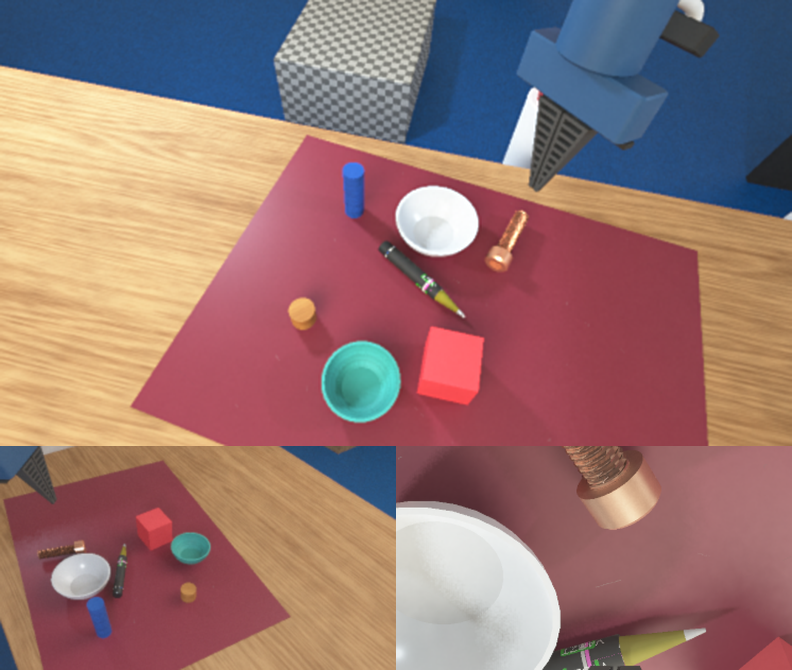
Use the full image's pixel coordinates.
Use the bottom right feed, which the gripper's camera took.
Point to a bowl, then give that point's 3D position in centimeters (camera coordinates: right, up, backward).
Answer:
[423, 609], at (-7.7, -2.3, -33.5)

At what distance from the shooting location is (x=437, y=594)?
0.331 m

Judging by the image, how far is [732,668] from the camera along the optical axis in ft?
1.214

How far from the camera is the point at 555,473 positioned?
0.996ft

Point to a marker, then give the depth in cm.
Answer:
[594, 653], 34.2 cm

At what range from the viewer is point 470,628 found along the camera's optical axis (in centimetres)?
33.9

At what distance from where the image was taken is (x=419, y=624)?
339mm

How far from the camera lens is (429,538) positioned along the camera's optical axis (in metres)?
0.314

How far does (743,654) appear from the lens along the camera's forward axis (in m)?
0.365

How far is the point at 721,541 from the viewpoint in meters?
0.326
